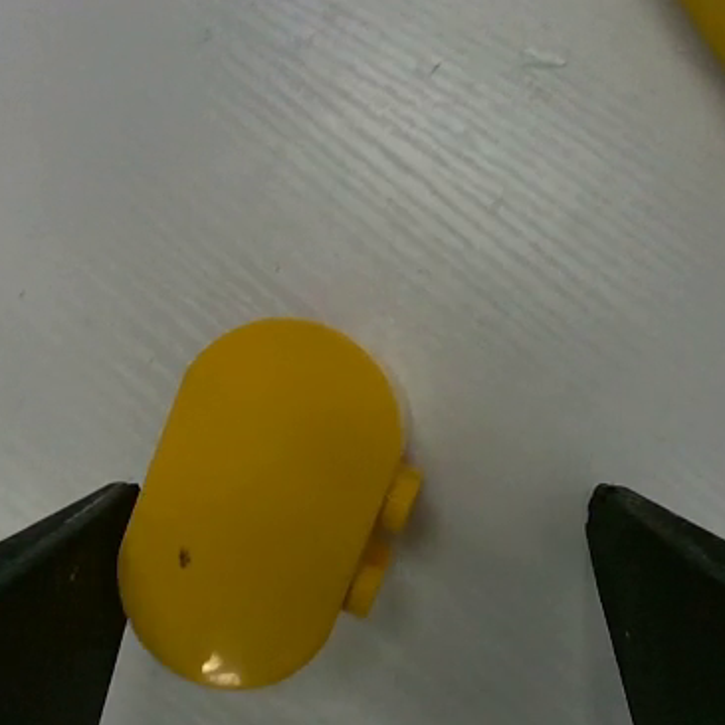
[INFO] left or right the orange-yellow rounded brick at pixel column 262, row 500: left
